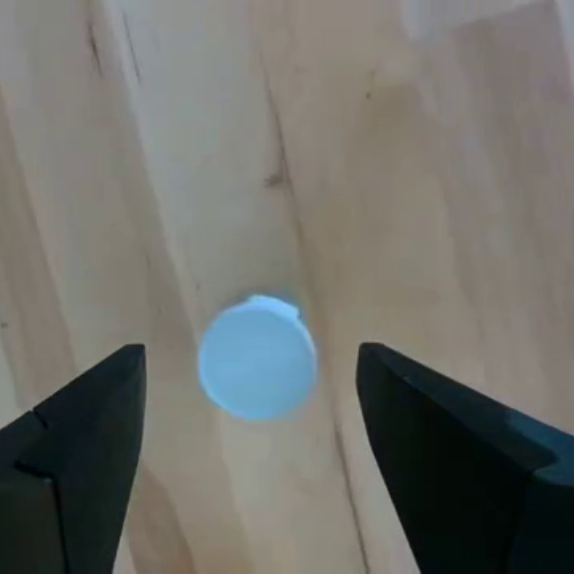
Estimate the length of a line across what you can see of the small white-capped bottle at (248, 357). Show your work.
Actual size ≈ 2.7 cm
Opposite edges: (198, 357), (316, 357)
Size in the image = 316 - 198 = 118 px
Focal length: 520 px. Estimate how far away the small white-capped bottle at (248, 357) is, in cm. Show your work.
Depth = focal length · actual size / size in the image = 520 · 2.7 / 118 = 11.9 cm
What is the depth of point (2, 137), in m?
0.185
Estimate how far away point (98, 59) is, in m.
0.176
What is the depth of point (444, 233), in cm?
16.5
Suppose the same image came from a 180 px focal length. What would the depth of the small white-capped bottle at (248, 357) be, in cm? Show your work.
Depth = focal length · actual size / size in the image = 180 · 2.7 / 118 = 4.1 cm
